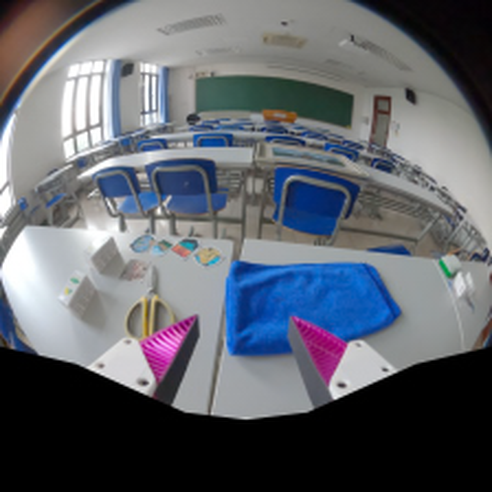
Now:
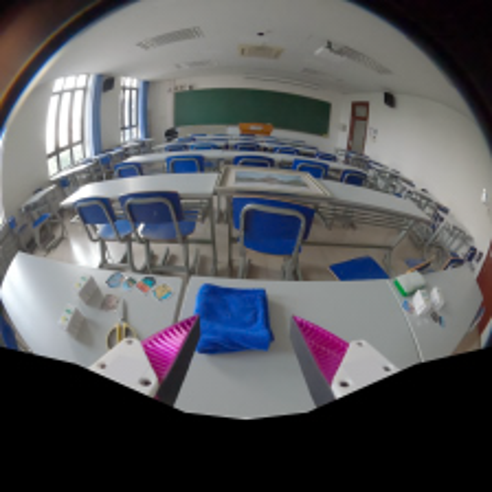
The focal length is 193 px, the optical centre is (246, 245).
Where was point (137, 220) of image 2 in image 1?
[164, 192]
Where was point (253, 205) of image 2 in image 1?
[298, 176]
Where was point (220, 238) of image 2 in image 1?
[249, 219]
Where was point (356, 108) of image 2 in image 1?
[379, 102]
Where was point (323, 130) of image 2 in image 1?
[346, 122]
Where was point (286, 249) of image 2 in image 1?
[326, 228]
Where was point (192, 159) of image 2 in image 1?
[221, 137]
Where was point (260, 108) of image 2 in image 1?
[283, 96]
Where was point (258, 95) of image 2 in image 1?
[281, 83]
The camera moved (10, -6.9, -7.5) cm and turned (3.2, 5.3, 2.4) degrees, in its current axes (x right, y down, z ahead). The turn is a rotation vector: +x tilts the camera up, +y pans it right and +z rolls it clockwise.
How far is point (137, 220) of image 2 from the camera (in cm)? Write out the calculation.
Same point in image 1: (164, 192)
Lens distortion: too large to triangulate
Depth by eye: about 98.8 cm
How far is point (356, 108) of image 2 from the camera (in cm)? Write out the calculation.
Same point in image 1: (379, 102)
Lens distortion: too large to triangulate
Depth by eye: about 449.1 cm
